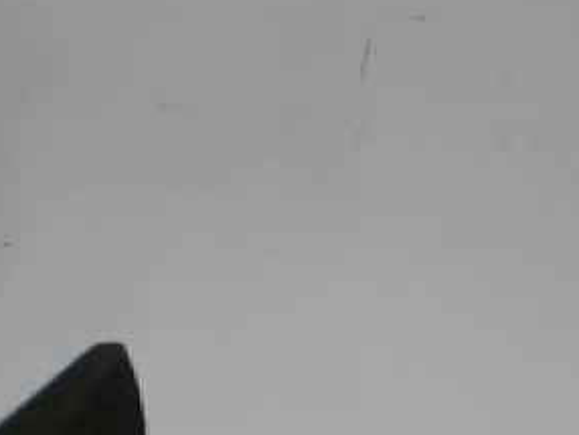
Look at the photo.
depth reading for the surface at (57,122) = 46 centimetres.
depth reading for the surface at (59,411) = 10 centimetres.
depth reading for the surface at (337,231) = 41 centimetres.
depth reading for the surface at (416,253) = 39 centimetres.
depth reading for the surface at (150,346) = 38 centimetres.
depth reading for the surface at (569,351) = 36 centimetres.
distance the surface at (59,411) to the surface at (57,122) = 37 centimetres.
